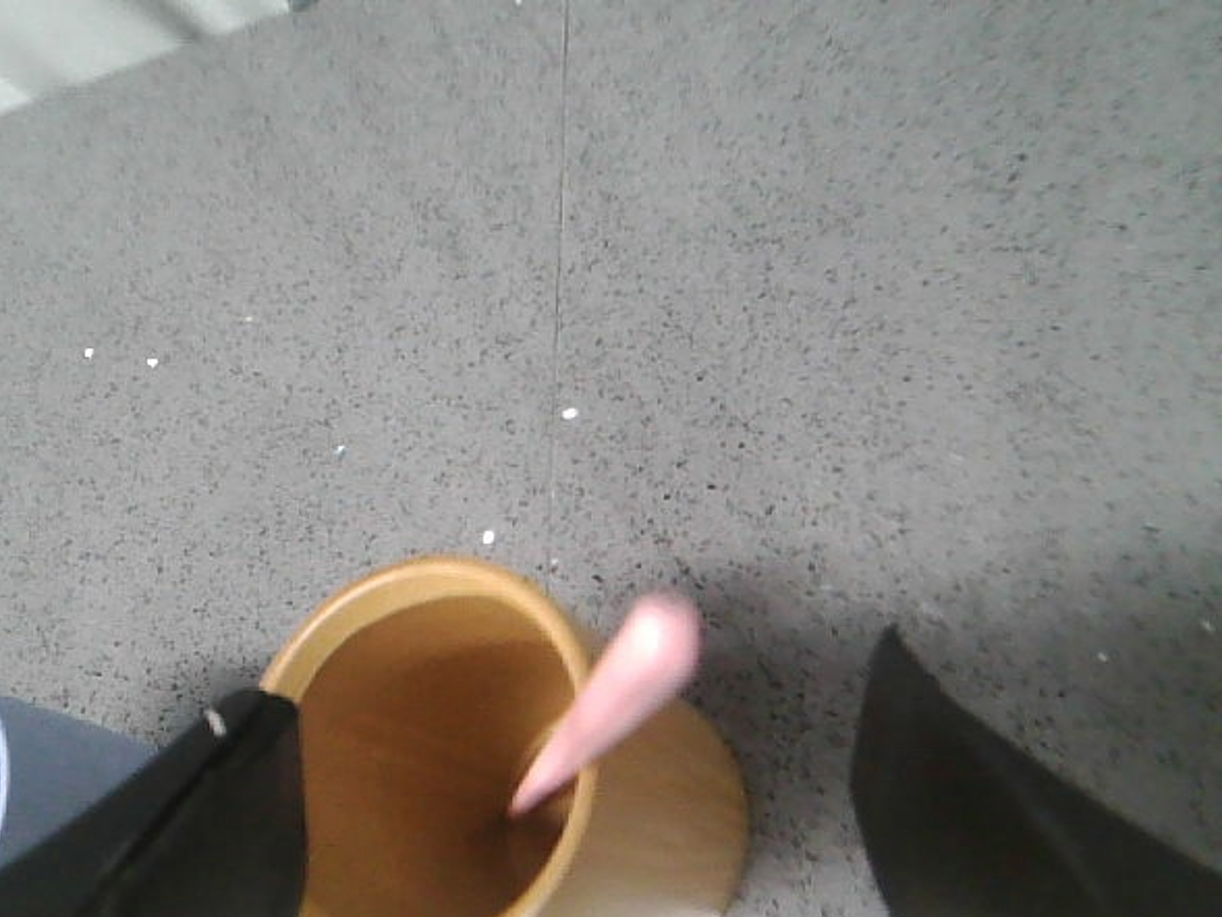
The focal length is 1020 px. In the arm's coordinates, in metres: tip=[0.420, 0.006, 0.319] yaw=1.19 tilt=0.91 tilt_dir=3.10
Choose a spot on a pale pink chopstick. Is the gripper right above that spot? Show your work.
Pale pink chopstick: at (604, 702)
Going straight down, the gripper lands at: (873, 903)
Error right in the image ≈ -0.003 m
Error up in the image ≈ 0.011 m
Image right, in the arm's axes = (cos(yaw), sin(yaw)) = (cos(1.19), sin(1.19)) = (0.372, 0.928)
Image up, in the arm's axes = (-sin(yaw), cos(yaw)) = (-0.928, 0.372)
Move = error right × image right + error up × image up = -0.003 × (0.372, 0.928) + 0.011 × (-0.928, 0.372) = (-0.011, 0.001) m
Goal = tip + move = (0.420, 0.006) + (-0.011, 0.001) = (0.409, 0.007) m
Length of the move = √((-0.011)² + 0.001²) = 0.011 m
Lined up (within 0.02 m)? 0.011 < 0.02, so yes
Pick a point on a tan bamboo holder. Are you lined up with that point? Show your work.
Tan bamboo holder: at (455, 779)
Going straight down, the gripper lands at: (873, 903)
Error right in the image ≈ -0.098 m
Error up in the image ≈ 0.032 m
Image right, in the arm's axes = (cos(yaw), sin(yaw)) = (cos(1.19), sin(1.19)) = (0.372, 0.928)
Image up, in the arm's axes = (-sin(yaw), cos(yaw)) = (-0.928, 0.372)
Move = error right × image right + error up × image up = -0.098 × (0.372, 0.928) + 0.032 × (-0.928, 0.372) = (-0.066, -0.079) m
Goal = tip + move = (0.420, 0.006) + (-0.066, -0.079) = (0.354, -0.073) m
Length of the move = √((-0.066)² + (-0.079)²) = 0.103 m
Lined up (within 0.02 m)? 0.103 ≥ 0.02, so no
